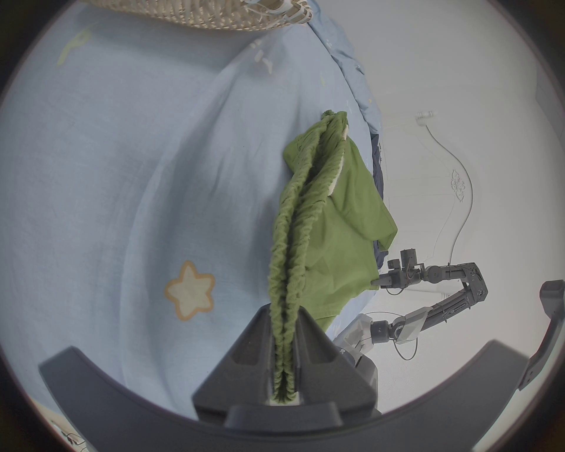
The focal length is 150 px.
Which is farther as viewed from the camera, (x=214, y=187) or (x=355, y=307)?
(x=355, y=307)

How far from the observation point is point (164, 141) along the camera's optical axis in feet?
0.23

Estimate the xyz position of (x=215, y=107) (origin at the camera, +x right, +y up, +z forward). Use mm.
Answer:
(-49, 89, 92)

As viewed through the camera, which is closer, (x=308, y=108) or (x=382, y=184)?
(x=308, y=108)

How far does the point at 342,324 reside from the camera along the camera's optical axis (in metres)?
0.31

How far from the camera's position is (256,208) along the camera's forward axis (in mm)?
129

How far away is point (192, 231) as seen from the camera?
0.09 metres

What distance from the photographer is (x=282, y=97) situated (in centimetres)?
15.1

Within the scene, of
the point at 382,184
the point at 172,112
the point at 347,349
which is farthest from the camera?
the point at 382,184

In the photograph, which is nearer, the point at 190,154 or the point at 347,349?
the point at 190,154

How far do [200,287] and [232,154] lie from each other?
0.325 feet

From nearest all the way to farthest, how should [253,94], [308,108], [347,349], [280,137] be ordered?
[253,94] < [280,137] < [308,108] < [347,349]

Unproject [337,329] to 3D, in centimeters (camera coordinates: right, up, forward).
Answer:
(12.0, -22.2, 28.0)

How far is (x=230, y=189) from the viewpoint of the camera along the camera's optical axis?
0.11m

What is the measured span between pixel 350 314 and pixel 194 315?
426 mm

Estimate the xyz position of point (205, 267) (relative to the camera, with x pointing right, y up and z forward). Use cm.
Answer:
(-5.0, -2.7, 9.3)

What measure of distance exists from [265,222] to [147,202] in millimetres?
93

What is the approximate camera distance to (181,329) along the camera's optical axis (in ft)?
0.25

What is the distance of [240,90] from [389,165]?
1254 mm

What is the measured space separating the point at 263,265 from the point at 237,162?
0.09 m

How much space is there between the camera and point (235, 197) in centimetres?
11.3

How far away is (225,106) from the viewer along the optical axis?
99 millimetres
